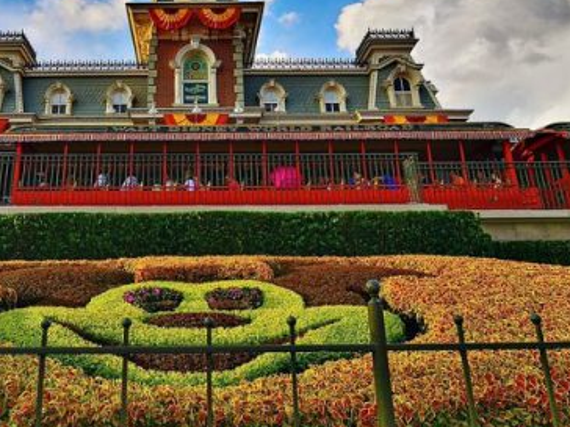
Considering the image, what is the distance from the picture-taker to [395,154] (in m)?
18.4

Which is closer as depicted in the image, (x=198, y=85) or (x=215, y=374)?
(x=215, y=374)

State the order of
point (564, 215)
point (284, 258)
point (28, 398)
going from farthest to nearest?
1. point (564, 215)
2. point (284, 258)
3. point (28, 398)

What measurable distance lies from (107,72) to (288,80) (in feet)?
34.5

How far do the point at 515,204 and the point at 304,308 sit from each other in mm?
11124

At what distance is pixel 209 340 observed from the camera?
3.68 metres

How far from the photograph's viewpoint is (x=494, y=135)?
19.0 meters

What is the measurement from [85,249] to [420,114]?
71.9 ft

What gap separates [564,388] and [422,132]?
1422 cm

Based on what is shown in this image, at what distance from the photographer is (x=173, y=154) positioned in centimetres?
1777

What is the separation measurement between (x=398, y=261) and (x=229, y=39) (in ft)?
68.1

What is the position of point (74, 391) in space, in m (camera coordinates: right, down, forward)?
(-1.88, 1.59, 4.75)

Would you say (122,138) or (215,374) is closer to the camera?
(215,374)

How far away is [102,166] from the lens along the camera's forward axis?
1784 cm

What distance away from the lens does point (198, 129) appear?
18447 mm

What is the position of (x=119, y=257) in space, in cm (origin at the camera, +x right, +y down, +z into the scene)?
(-401, 106, 1281)

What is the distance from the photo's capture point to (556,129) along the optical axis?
64.9 feet

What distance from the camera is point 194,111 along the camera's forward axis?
26899 mm

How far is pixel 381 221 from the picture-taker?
13984 millimetres

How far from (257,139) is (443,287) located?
34.0 feet

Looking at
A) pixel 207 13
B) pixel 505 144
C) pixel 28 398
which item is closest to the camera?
pixel 28 398

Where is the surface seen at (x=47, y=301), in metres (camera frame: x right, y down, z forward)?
(-3.71, 1.38, 8.14)

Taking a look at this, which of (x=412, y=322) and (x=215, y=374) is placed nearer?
(x=215, y=374)
